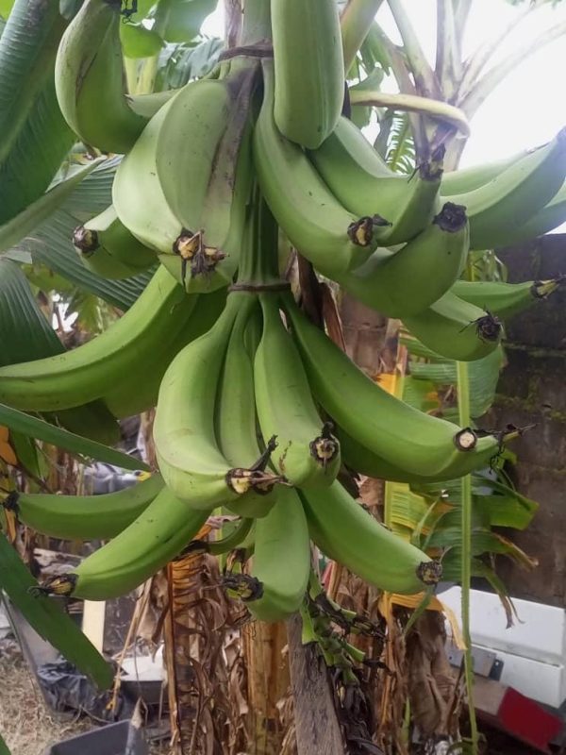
Query: Looking at this photo, what's the depth of point column 310, row 469?
Result: 26.9 inches.
Query: How far does the camera sit from the unripe banana at column 193, row 178?
Result: 29.4 inches.
Query: From where this photo was taken, how far away is point column 233, row 428?
Result: 30.4 inches.
Query: Depth reading at point column 78, row 390?
Result: 34.6 inches.
